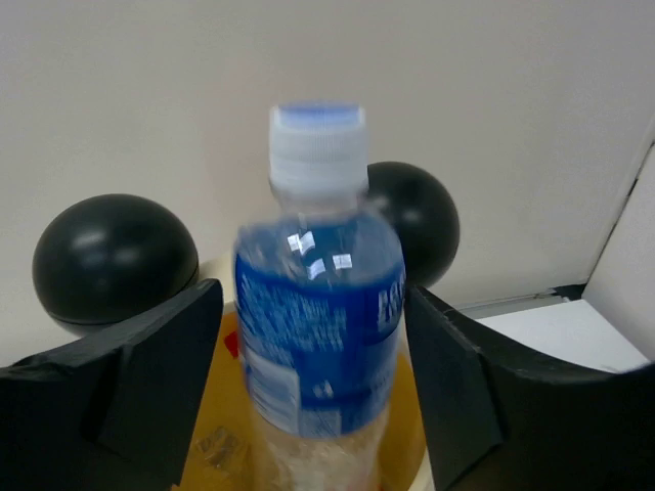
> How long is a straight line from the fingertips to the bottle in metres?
roughly 0.033 meters
